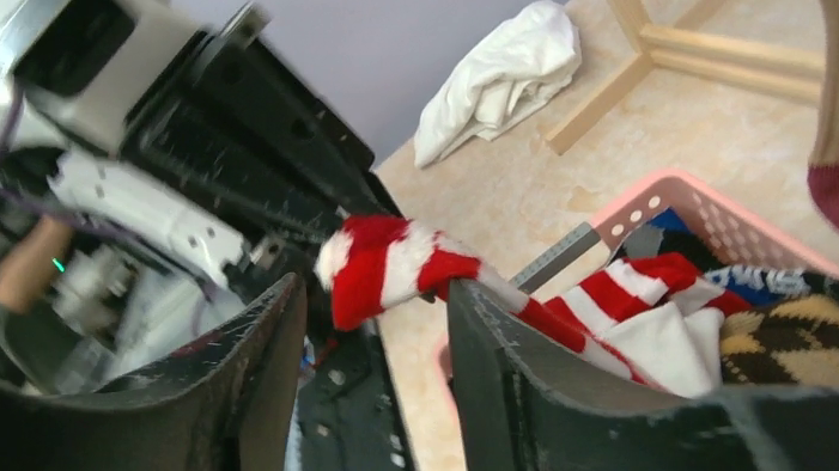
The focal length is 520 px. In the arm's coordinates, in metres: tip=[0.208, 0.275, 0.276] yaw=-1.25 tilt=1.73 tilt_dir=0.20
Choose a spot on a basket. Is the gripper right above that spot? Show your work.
Basket: pixel (734, 231)
Spot straight below the gripper: (381, 287)
Offset right in the picture ≈ 0.109 m
Offset up in the picture ≈ 0.126 m
Picture right, in the arm's axes = (cos(yaw), sin(yaw)) = (cos(-1.25), sin(-1.25)) = (0.315, -0.949)
Picture up, in the arm's axes = (-sin(yaw), cos(yaw)) = (0.949, 0.315)
Move = offset right × picture right + offset up × picture up = 0.109 × (0.315, -0.949) + 0.126 × (0.949, 0.315) = (0.154, -0.064) m
Target = tip + move = (0.208, 0.275) + (0.154, -0.064) = (0.362, 0.211) m
Distance to move = √(0.154² + (-0.064)²) = 0.167 m
Lined up (within 0.02 m)? 0.167 ≥ 0.02, so no
